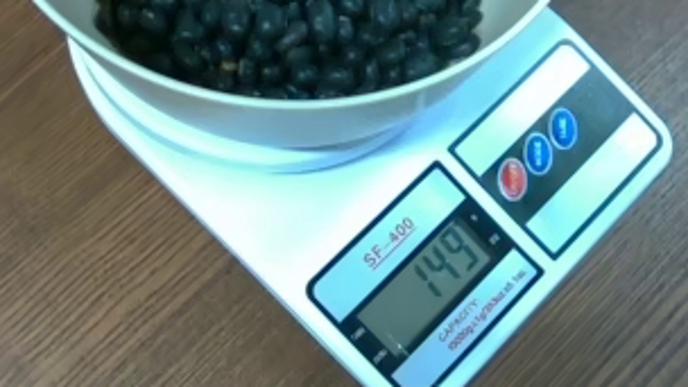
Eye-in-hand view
I'd like the real length of the display @ (451,263), please.
About 50 mm.
The display @ (451,263) less wide than 49 mm? Reply YES or NO.
YES.
Of the two, the white bowl @ (250,116) and the display @ (451,263), which one is farther back?
The display.
Guess how far the scale @ (415,234) is from the lens.
About 256 mm.
